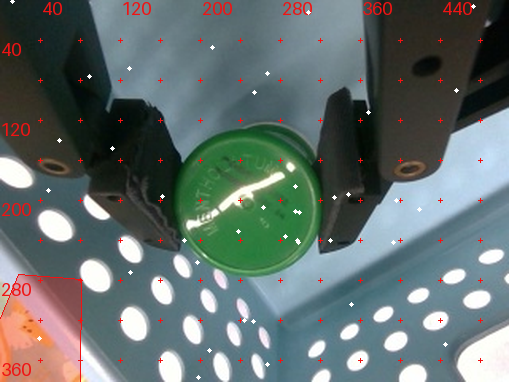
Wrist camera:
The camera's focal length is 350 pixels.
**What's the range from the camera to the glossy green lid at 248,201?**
About 3.8 inches.

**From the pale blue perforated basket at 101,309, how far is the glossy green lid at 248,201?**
About 1.7 inches.

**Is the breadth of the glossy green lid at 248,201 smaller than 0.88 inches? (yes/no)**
No.

